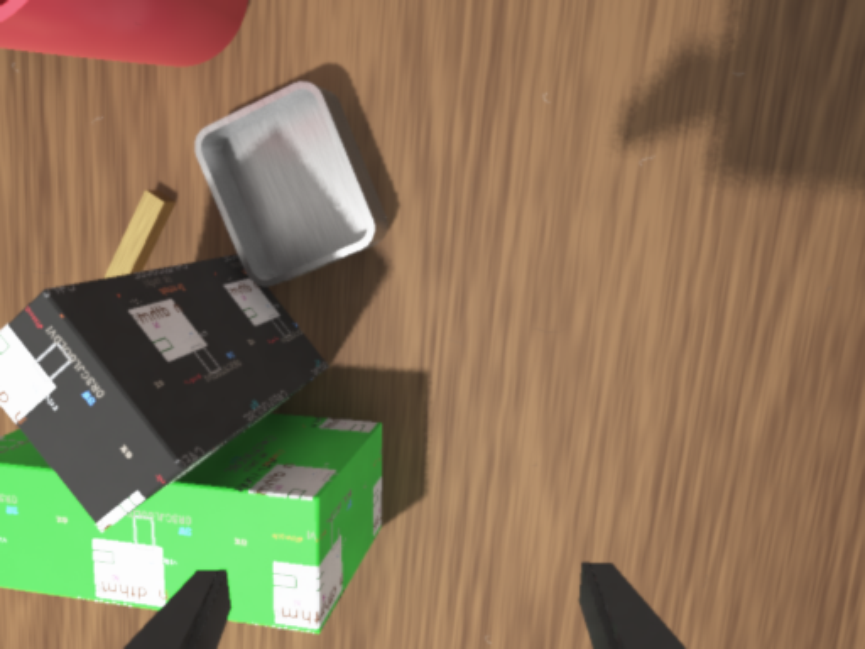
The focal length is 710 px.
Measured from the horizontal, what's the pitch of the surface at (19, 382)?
around 0°
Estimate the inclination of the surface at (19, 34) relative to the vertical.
around 5°
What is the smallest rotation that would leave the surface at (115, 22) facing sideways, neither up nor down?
around 6°
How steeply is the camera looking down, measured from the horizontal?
around 75°
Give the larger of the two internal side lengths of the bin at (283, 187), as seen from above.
around 7 centimetres
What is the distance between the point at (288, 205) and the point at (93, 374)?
around 14 centimetres
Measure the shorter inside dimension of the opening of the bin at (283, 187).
around 6 centimetres
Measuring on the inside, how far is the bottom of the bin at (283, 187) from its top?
around 2 centimetres
